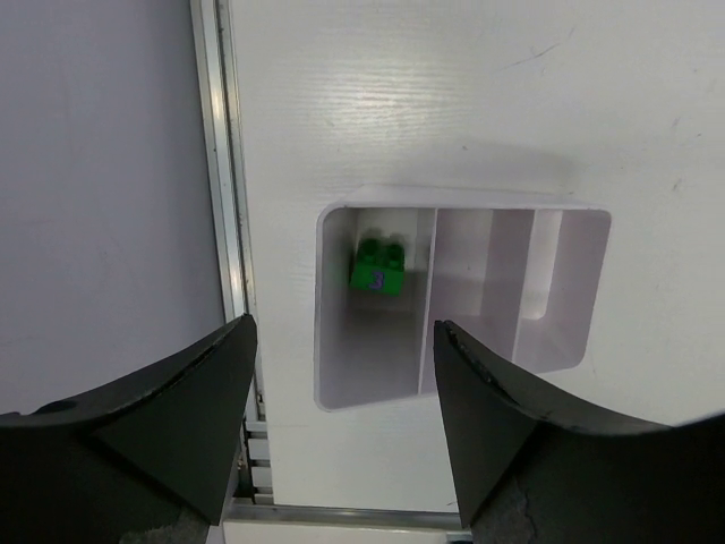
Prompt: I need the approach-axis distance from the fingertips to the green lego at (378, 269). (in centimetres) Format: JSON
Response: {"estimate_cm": 11}

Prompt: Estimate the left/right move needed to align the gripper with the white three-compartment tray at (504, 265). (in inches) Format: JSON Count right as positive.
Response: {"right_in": 4}

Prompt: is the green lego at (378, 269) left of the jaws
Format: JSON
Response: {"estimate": false}

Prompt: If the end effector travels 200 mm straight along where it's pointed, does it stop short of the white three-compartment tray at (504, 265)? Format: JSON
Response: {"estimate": false}

